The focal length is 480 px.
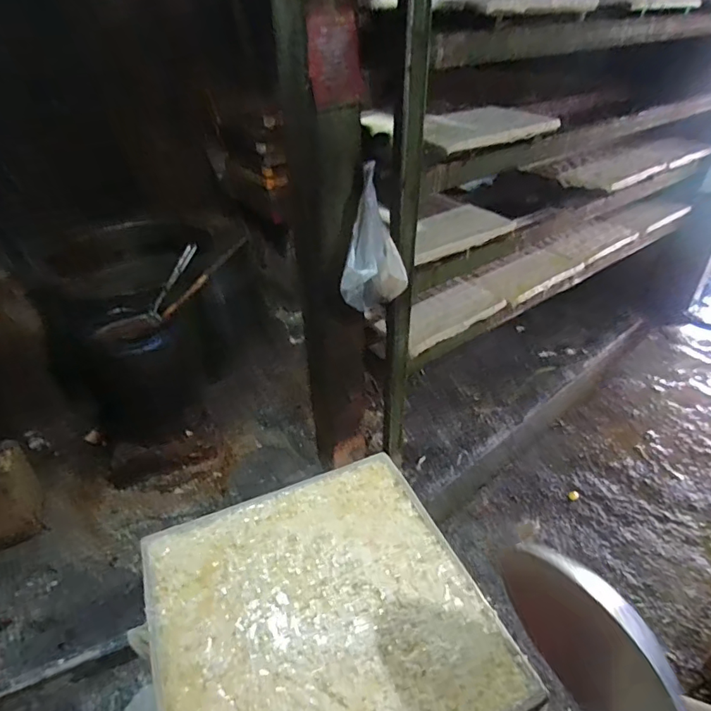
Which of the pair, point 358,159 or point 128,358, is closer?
point 358,159

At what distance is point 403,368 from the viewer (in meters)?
1.705

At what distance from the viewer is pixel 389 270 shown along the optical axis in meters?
1.362

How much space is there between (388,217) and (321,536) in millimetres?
857

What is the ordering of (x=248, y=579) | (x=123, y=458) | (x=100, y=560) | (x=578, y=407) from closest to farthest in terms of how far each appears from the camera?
(x=248, y=579) → (x=100, y=560) → (x=123, y=458) → (x=578, y=407)

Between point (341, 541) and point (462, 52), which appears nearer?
point (341, 541)

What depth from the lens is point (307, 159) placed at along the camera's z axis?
1326 mm

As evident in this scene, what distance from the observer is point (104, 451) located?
2.121 meters

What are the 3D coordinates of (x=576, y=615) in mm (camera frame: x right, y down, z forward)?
(315, 370, 691)

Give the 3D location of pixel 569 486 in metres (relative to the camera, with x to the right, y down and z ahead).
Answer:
(0.887, 0.541, 2.006)

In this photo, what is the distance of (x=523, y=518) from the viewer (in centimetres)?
185.3

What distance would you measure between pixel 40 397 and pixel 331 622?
1.759m

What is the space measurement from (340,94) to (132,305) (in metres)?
1.429

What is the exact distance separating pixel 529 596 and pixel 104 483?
6.102 ft

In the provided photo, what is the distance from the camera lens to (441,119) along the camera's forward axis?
5.300ft

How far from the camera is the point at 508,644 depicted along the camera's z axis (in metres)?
0.795

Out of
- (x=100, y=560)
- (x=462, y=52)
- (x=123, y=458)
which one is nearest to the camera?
(x=462, y=52)

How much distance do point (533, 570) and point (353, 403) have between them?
115.3cm

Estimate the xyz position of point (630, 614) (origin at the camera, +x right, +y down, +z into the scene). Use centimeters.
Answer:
(29.4, 27.6, 51.7)

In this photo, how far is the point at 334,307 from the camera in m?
1.630

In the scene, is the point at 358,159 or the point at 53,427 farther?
the point at 53,427

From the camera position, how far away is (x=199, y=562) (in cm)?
92.3

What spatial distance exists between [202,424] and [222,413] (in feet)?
0.354
